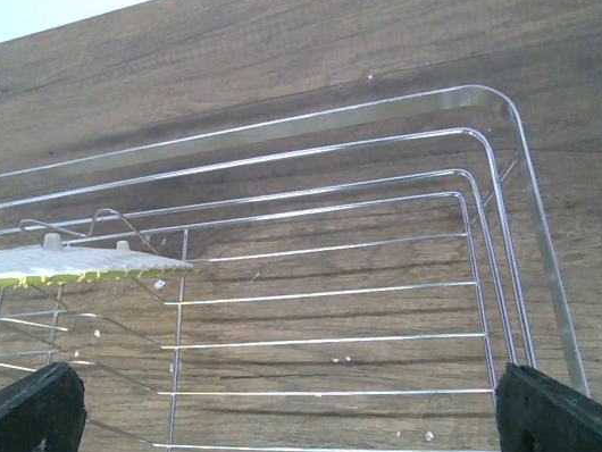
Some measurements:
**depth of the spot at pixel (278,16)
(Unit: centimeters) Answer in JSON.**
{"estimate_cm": 42.3}

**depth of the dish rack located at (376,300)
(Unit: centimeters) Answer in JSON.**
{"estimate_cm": 29.8}

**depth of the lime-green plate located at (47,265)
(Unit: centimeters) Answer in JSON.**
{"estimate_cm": 18.8}

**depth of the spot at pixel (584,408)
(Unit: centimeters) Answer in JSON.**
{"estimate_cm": 7.2}

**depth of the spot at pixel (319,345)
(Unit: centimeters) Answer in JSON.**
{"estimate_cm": 29.6}

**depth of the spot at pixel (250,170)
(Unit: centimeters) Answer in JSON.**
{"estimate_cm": 36.4}

